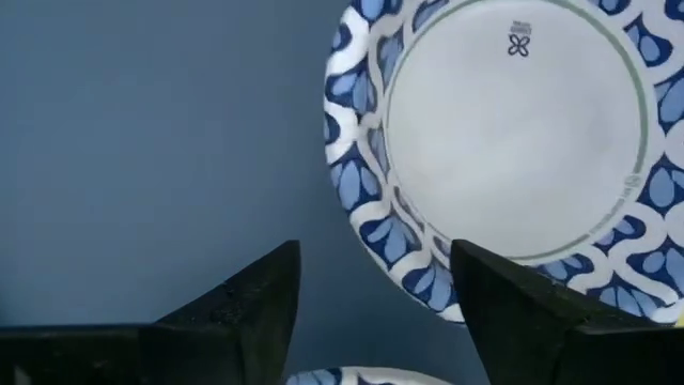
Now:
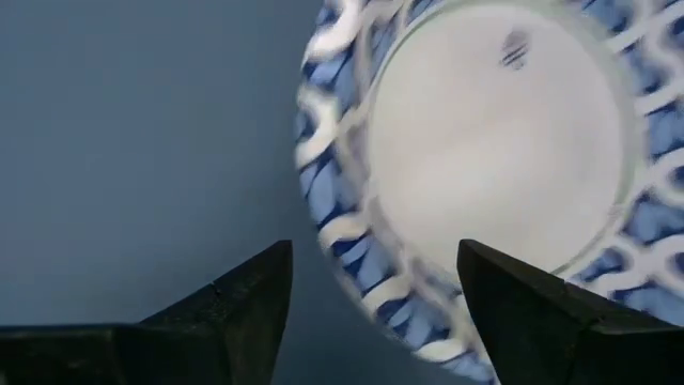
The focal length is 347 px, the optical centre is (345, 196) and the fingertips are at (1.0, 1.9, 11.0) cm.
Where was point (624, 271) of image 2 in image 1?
[642, 235]
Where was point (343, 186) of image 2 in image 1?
[367, 178]
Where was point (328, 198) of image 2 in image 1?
[355, 188]
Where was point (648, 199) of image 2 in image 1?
[664, 166]
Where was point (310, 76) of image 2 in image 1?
[331, 90]
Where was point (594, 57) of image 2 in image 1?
[603, 31]
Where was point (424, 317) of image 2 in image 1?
[446, 281]
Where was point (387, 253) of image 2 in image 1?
[408, 231]
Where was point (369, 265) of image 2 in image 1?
[393, 242]
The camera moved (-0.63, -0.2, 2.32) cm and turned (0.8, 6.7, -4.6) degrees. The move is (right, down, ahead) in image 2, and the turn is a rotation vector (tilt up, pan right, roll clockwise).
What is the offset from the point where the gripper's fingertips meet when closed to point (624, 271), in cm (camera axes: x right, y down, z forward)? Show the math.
In image 1: (642, 235)
Lens distortion: small
With the camera's turn undone = (642, 235) rotated by (-0.8, -6.7, 4.6) degrees = (575, 257)
Disparity in x = 575 - 624 = -49 px
Pixels from centre = 575 - 345 = 230 px
Depth = (focal length × move right - pixels from centre × move ahead) / disparity = (347 × (-0.63) - 230 × 2.32) / (-49) = (-218.61 - 533.6) / (-49) = -752.21 / (-49) = 15.4 cm
Right of the camera ≈ 12.6 cm
Down from the camera ≈ 3.4 cm
Offset = (right, down, depth) - fingertips = (12.6, 3.4, 15.4) - (1.0, 1.9, 11.0) = (11.6, 1.5, 4.4) cm
Between the fingers? no
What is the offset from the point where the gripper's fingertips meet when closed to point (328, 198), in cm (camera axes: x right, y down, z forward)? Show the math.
In image 1: (355, 188)
Lens distortion: small
With the camera's turn undone = (355, 188) rotated by (-0.8, -6.7, 4.6) degrees = (315, 192)
Disparity in x = 315 - 328 = -13 px
Pixels from centre = 315 - 345 = -30 px
Depth = (focal length × move right - pixels from centre × move ahead) / disparity = (347 × (-0.63) - (-30) × 2.32) / (-13) = (-218.61 - (-69.6)) / (-13) = -149.01 / (-13) = 11.5 cm
Right of the camera = (x - centre x) × depth / focal length = (328 - 345) × 11.5 / 347 = -0.6 cm
Down from the camera = (y - centre y) × depth / focal length = (198 - 196) × 11.5 / 347 = 0.1 cm
Offset = (right, down, depth) - fingertips = (-0.6, 0.1, 11.5) - (1.0, 1.9, 11.0) = (-1.6, -1.8, 0.5) cm
Between the fingers? maybe
